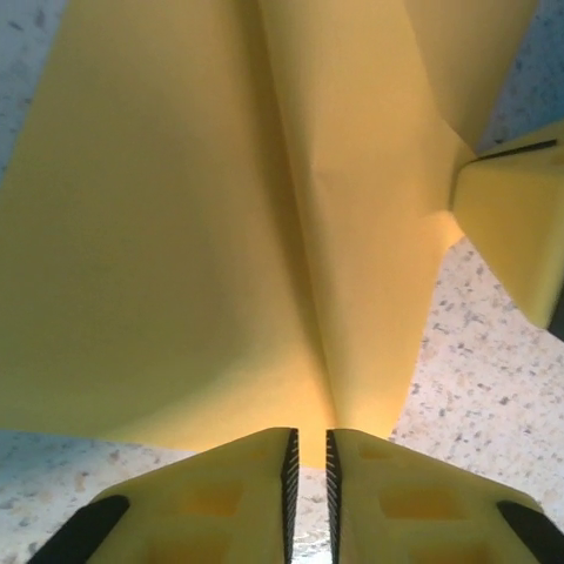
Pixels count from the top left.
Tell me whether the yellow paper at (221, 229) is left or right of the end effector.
left
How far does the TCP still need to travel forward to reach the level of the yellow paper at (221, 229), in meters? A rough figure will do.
0.02
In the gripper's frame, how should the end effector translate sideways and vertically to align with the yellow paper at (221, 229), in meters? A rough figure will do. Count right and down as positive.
[-0.02, -0.04]
